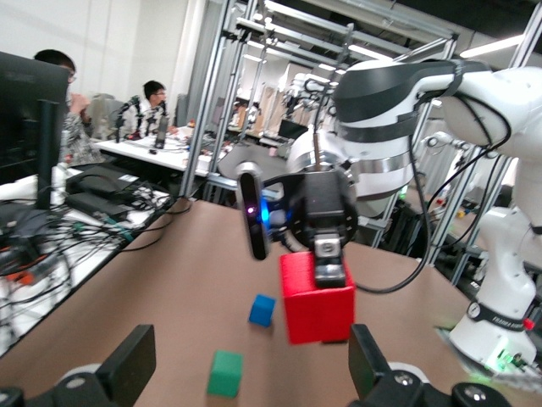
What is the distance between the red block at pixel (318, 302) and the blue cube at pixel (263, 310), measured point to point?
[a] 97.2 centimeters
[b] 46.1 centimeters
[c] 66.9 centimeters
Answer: b
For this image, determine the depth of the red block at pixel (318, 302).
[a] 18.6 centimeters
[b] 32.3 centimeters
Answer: b
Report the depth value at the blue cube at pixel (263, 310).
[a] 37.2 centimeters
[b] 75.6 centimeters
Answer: b
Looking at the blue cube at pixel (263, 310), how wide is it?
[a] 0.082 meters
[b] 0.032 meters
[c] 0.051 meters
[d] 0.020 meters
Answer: c
